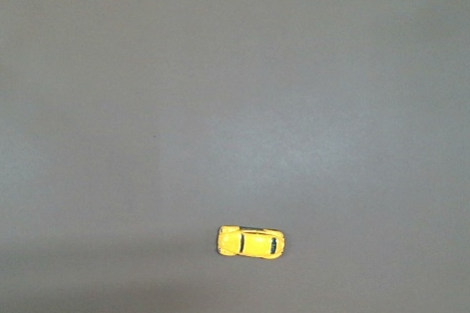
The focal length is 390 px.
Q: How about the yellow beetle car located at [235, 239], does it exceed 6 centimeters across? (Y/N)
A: N.
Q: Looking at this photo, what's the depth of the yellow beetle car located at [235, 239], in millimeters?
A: 618 millimeters.
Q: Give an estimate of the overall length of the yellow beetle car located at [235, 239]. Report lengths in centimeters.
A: 10.8 centimeters.
